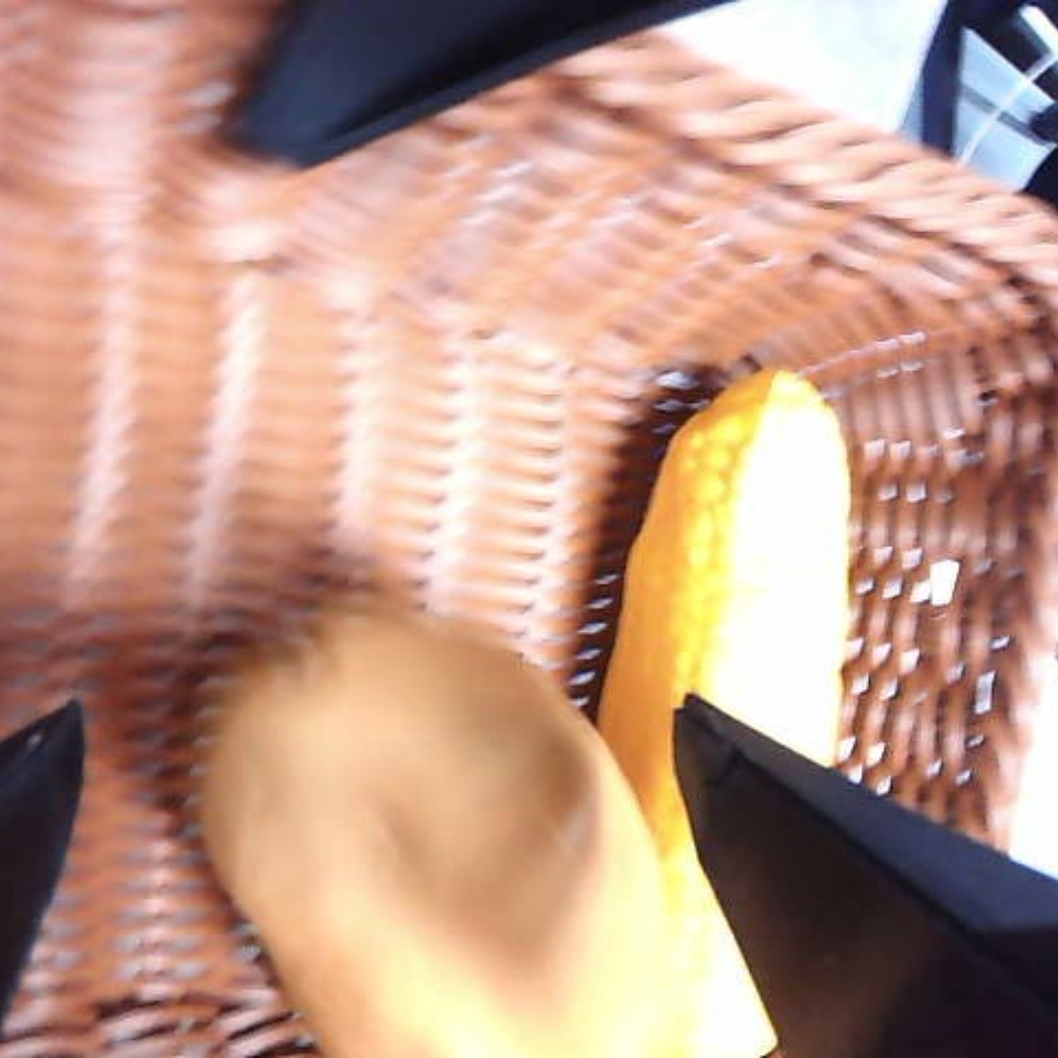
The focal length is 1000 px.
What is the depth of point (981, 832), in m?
0.202
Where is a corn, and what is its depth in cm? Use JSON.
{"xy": [741, 640], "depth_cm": 19.1}
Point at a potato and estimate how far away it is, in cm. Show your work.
Position in the image: (433, 860)
Opposite edges: (206, 833), (649, 833)
Apparent size = 649 − 206 = 443 px
Actual size ≈ 6.8 cm
Distance = focal length × actual size / apparent size = 1000 × 6.8 / 443 = 15.3 cm
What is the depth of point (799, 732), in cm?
19.5
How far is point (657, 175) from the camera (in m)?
0.163
